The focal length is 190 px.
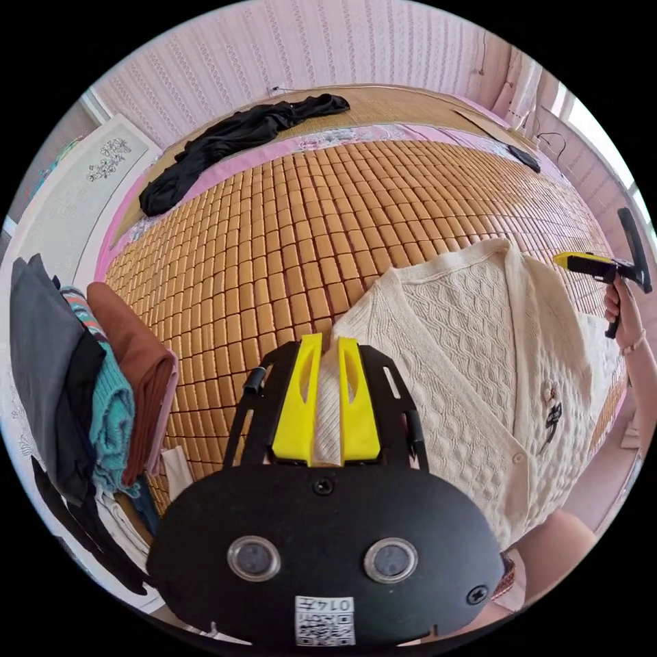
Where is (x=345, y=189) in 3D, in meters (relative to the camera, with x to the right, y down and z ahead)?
(0.023, -0.247, 0.274)

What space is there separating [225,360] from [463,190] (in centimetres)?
50.5

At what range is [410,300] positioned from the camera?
0.719ft

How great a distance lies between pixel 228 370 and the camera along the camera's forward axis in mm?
229

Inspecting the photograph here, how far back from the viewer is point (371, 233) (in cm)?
24.9

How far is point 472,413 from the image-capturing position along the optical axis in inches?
7.01

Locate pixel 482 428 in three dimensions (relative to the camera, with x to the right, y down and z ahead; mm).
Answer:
(178, 111, 170)

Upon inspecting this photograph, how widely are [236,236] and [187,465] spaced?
382 millimetres

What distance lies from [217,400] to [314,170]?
42.8 cm

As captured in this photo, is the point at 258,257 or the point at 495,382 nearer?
the point at 495,382

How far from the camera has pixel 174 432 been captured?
0.737ft

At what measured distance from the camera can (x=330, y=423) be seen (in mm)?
201

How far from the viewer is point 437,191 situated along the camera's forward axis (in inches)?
10.18

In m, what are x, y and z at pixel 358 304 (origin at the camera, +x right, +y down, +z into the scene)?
(0.030, -0.035, 0.224)

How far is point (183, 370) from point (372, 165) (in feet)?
1.62

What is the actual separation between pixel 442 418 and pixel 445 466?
5.9 cm

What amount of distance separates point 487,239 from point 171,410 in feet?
1.87

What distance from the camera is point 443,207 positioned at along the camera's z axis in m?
0.25

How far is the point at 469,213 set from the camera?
0.24 meters
